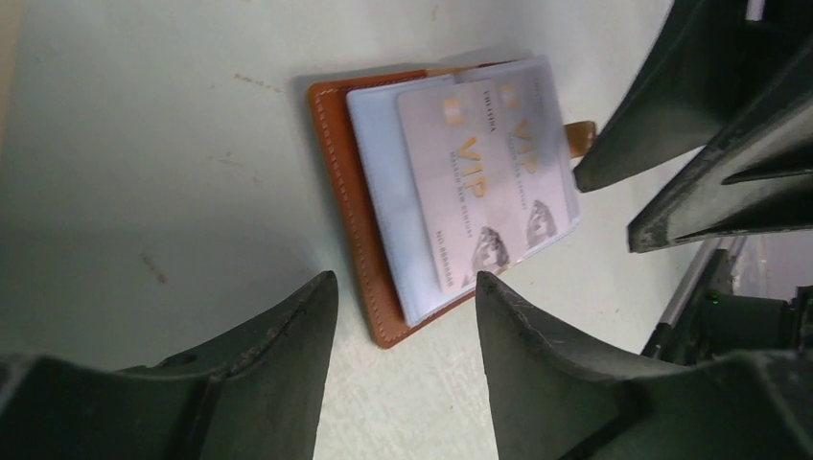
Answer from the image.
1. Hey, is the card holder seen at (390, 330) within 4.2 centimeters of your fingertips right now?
Yes.
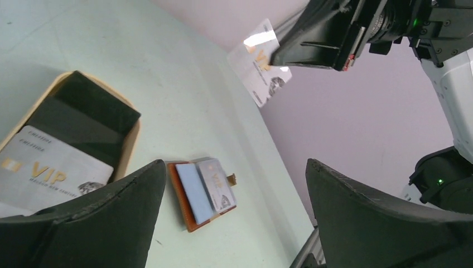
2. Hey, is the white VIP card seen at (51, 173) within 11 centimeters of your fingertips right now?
No.
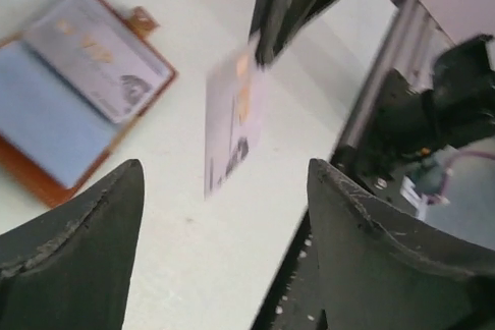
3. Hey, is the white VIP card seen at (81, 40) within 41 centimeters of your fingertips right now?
Yes.
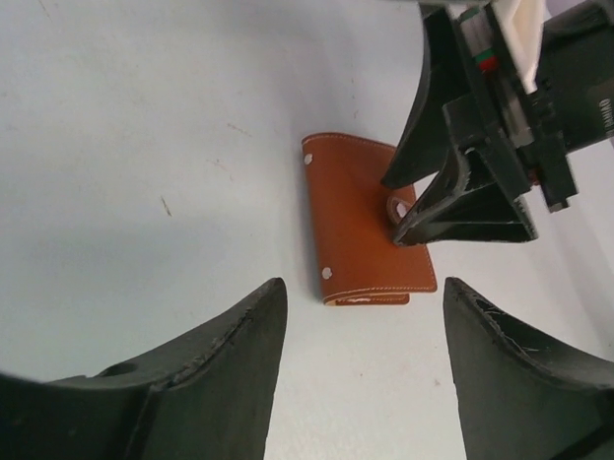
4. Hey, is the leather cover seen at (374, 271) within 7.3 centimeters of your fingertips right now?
No.
